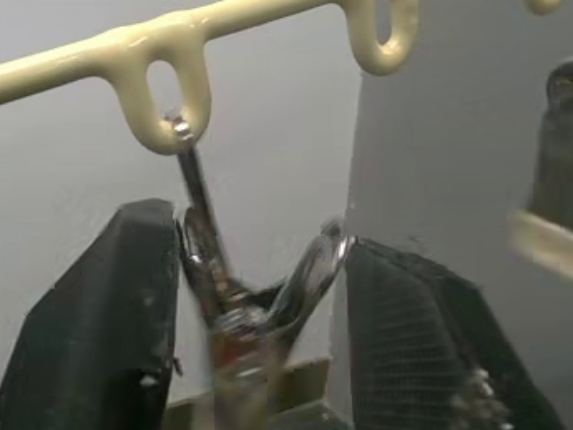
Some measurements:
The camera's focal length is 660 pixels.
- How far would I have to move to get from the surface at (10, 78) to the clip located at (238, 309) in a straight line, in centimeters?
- approx. 5.8cm
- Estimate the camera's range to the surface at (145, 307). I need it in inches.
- approx. 2.9in
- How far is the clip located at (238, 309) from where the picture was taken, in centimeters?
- approx. 10.5cm
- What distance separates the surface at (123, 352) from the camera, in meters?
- approx. 0.066m
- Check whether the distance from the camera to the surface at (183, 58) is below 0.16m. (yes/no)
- yes
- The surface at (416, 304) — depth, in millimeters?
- approx. 82mm
